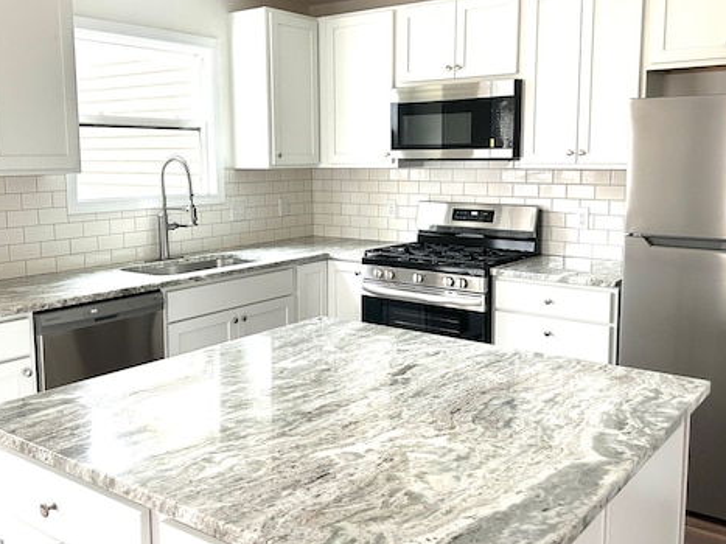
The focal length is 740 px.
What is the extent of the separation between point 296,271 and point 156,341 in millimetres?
1025

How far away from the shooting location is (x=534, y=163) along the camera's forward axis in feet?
12.6

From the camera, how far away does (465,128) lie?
3992mm

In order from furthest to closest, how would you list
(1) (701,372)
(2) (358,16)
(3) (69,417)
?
(2) (358,16) > (1) (701,372) > (3) (69,417)

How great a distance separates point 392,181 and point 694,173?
213 cm

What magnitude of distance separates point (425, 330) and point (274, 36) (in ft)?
6.30

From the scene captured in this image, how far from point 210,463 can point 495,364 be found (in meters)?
0.93

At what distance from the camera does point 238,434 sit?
155 centimetres

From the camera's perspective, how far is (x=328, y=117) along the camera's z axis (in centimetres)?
457

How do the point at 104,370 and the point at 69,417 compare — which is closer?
the point at 69,417

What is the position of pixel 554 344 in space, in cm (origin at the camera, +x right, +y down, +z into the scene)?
(90, 34, 354)

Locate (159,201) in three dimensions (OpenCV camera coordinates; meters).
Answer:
(-1.14, -0.40, 4.11)

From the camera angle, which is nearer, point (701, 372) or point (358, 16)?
point (701, 372)

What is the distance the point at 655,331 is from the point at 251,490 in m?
2.35

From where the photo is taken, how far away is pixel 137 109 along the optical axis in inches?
157

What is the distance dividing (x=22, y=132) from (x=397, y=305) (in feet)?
6.67

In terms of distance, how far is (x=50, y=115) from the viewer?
323 cm

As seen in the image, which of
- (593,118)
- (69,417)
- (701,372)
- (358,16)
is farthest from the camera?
(358,16)

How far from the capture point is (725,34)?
10.6 ft

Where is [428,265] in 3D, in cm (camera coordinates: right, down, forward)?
(34, -4, 385)

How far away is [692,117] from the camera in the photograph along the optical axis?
2945 millimetres

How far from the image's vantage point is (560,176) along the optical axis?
409cm

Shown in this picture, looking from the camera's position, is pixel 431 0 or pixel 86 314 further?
pixel 431 0
